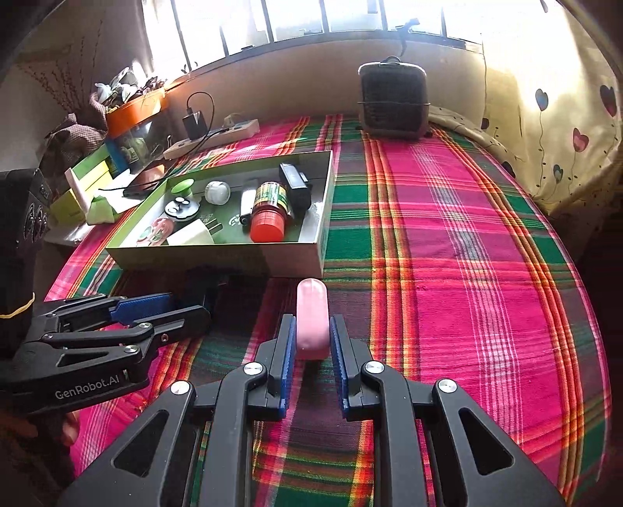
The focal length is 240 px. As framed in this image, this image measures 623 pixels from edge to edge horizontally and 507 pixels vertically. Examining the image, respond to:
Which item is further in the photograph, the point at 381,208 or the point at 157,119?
the point at 157,119

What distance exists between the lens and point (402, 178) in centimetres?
25.2

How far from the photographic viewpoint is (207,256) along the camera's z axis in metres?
0.172

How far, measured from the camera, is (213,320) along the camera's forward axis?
163mm

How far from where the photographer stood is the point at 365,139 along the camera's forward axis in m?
0.350

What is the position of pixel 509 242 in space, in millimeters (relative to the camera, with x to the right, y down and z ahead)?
(184, -18, 163)

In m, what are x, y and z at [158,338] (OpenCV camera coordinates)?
(-0.082, 0.042, 0.107)

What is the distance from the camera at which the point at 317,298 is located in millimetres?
122

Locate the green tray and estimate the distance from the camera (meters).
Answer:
[322,218], 0.169 meters

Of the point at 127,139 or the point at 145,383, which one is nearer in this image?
the point at 145,383

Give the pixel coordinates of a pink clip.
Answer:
(311, 319)

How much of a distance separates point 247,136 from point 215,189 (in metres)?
0.281

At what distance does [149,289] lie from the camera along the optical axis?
19.5cm

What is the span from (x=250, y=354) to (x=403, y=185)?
226mm

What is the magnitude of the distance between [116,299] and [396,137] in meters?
0.427

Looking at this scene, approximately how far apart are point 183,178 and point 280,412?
1.064ft

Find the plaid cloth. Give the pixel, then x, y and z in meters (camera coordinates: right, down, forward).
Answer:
(447, 273), at (0.102, 0.009, 0.157)

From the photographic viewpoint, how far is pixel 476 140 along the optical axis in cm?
33.1

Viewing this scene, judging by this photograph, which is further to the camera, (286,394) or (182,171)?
(182,171)

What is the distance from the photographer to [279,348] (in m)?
0.091
